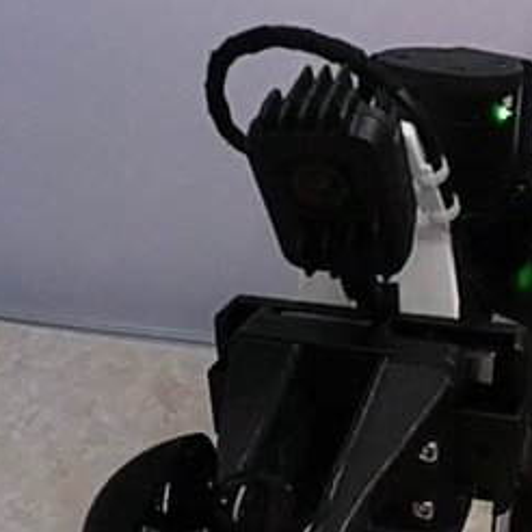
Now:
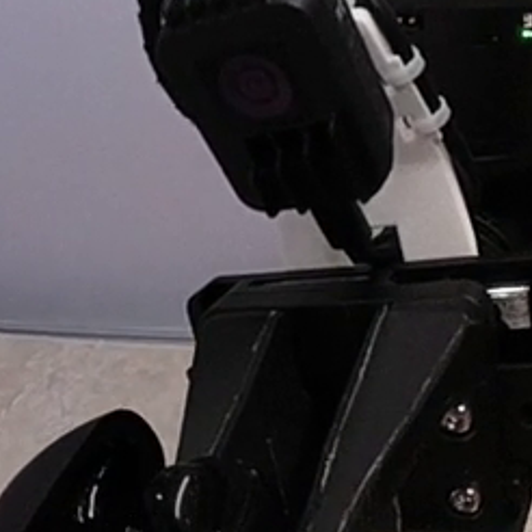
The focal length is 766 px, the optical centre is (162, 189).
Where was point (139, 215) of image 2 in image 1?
[114, 213]
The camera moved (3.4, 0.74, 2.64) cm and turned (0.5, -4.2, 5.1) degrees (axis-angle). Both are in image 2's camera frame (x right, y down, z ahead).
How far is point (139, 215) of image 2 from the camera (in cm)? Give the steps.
Match in image 1: (114, 213)
Lens distortion: small
Corrected for the turn = (114, 213) rotated by (-0.5, 4.2, -5.1) degrees = (173, 221)
Shift in x = 173 − 139 = 34 px
Pixels from centre = 173 − 162 = 11 px
Depth = (focal length × move right − pixels from centre × move ahead) ÷ shift = (766 × 3.4 − 11 × 2.64) ÷ 34 = (2604.4 − 29.04) ÷ 34 = 2575.36 ÷ 34 = 75.7 cm
